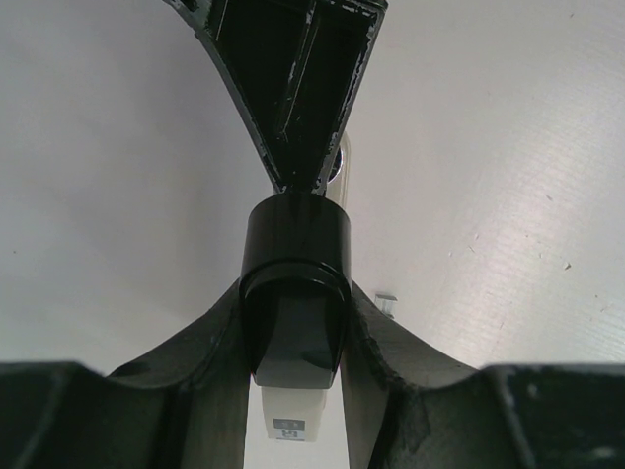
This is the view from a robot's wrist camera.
[INFO] the spot at pixel (231, 377) distance from lens (centimeters): 7
[INFO] estimated 3D distance, the spot at pixel (231, 377) to the spot at pixel (439, 72) (centimeters): 25
[INFO] the spot at pixel (439, 72) depth (centimeters): 26
[INFO] camera range to the spot at pixel (243, 376) (centimeters): 9
[INFO] the spot at pixel (328, 339) distance from viewpoint (centimeters): 11
[INFO] depth order the spot at pixel (216, 376) vs the spot at pixel (479, 21) - farther: spot at pixel (479, 21)
[INFO] distance camera to the spot at pixel (541, 170) (centimeters): 27
